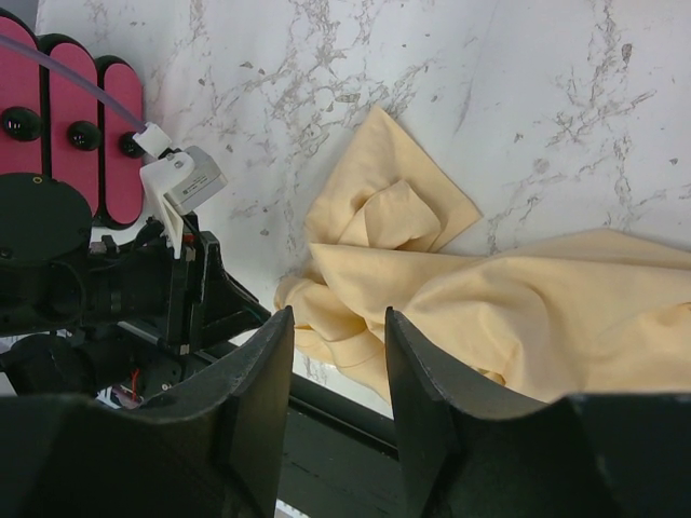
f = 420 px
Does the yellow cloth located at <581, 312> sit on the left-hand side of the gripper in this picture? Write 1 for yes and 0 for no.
0
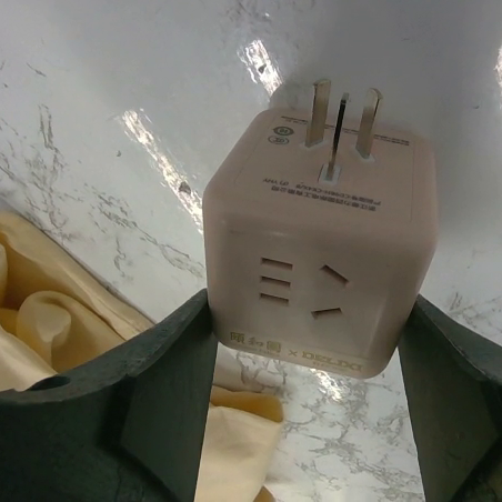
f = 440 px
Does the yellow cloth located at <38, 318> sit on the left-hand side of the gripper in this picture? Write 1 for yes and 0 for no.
1
